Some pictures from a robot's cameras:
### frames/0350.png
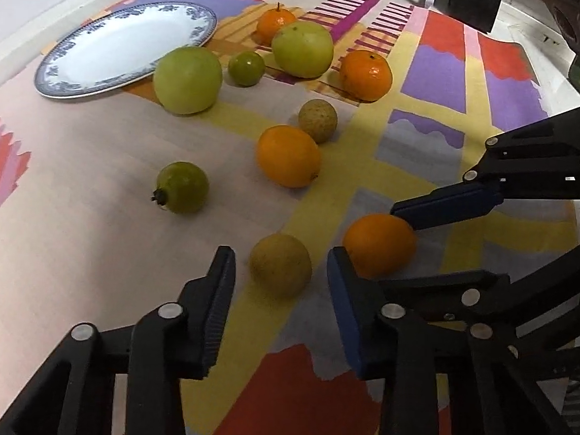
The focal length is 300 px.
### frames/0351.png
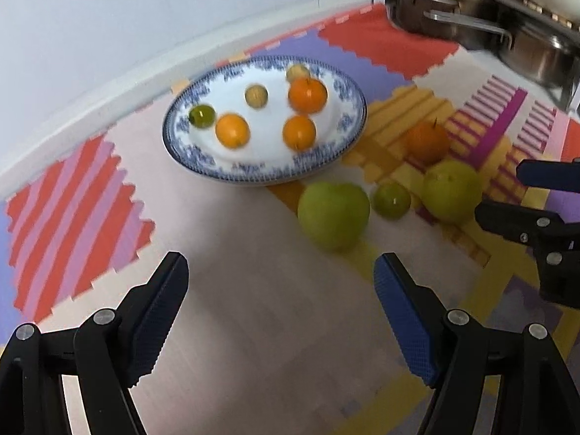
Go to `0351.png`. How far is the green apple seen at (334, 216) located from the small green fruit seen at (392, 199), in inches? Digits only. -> 2.2
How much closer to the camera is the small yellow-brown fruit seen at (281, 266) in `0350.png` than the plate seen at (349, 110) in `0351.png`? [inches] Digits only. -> 7.2
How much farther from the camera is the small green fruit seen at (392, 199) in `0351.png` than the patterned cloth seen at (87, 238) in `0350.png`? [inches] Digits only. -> 2.6
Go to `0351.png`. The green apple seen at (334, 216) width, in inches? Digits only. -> 1.9
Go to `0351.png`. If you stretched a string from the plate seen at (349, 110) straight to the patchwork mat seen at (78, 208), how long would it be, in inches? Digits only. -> 11.9
